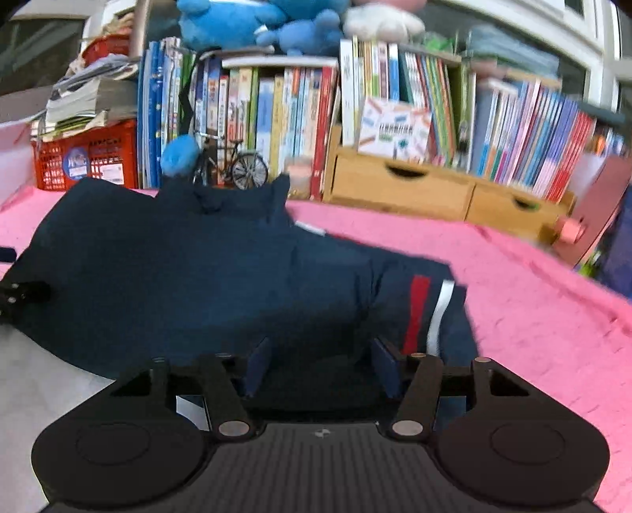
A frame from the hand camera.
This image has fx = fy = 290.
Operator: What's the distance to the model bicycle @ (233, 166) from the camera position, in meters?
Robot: Roughly 0.469 m.
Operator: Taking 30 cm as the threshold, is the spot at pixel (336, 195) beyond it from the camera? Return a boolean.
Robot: true
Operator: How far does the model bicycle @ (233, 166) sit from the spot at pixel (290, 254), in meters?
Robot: Roughly 0.314 m in a straight line.
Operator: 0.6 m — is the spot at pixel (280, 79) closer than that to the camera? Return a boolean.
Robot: true
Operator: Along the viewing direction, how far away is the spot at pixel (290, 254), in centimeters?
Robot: I'd say 23.5 cm.
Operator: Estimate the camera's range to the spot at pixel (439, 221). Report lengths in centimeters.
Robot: 45.3 cm, roughly.
